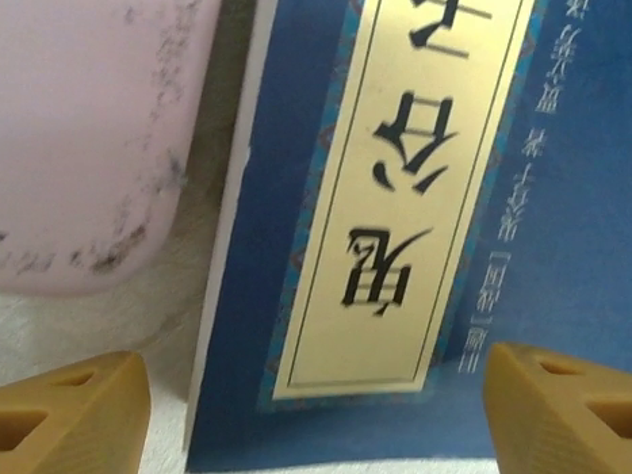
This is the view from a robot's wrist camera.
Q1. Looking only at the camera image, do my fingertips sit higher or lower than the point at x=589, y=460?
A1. higher

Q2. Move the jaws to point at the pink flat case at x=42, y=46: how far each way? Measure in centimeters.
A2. left: 3.6 cm / up: 5.7 cm

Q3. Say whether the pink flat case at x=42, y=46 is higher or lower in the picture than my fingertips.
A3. higher

